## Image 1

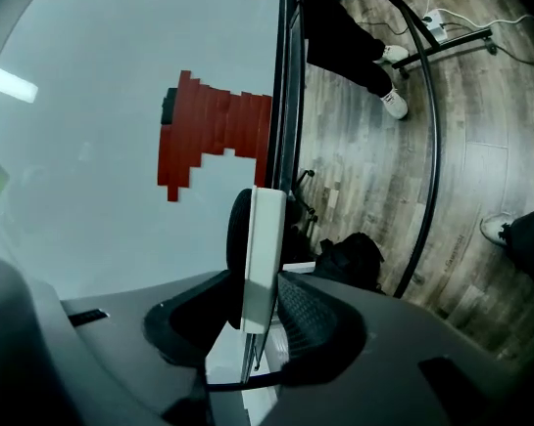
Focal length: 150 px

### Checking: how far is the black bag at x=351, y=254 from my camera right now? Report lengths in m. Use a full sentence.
The camera's distance to the black bag at x=351, y=254 comes out to 0.732 meters.

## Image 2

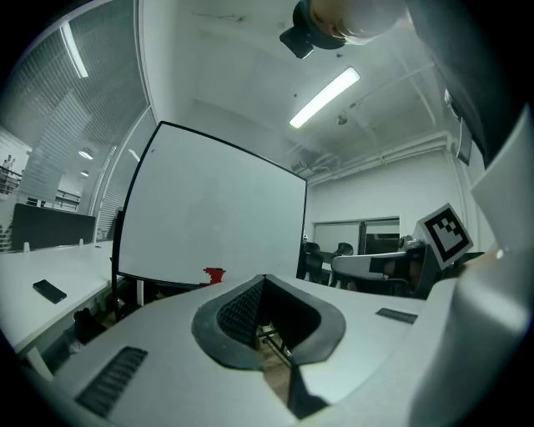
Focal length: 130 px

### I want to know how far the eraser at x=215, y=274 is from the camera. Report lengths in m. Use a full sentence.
The eraser at x=215, y=274 sits 0.579 meters from the camera.

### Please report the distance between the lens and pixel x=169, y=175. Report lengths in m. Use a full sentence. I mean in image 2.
Along the camera's viewing axis, pixel x=169, y=175 is 0.509 meters out.

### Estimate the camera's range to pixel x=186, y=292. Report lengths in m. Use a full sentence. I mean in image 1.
Seen from the camera, pixel x=186, y=292 lies at a depth of 0.061 meters.

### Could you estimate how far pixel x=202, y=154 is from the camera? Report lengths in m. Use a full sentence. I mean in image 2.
Pixel x=202, y=154 has a depth from the camera of 0.597 meters.

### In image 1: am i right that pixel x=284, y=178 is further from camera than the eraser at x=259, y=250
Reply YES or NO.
YES

